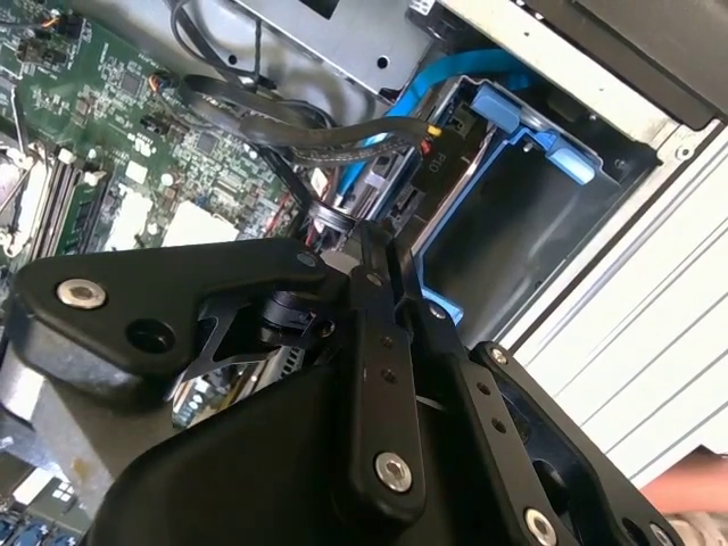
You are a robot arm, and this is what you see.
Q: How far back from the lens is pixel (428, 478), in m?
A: 0.076 m
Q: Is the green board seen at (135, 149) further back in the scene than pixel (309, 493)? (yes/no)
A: Yes
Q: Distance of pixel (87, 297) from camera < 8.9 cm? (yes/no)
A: Yes
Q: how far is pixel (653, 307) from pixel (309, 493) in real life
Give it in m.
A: 0.347 m
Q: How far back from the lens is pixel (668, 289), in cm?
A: 32.4 cm
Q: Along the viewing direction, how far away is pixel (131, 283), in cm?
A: 7.9 cm
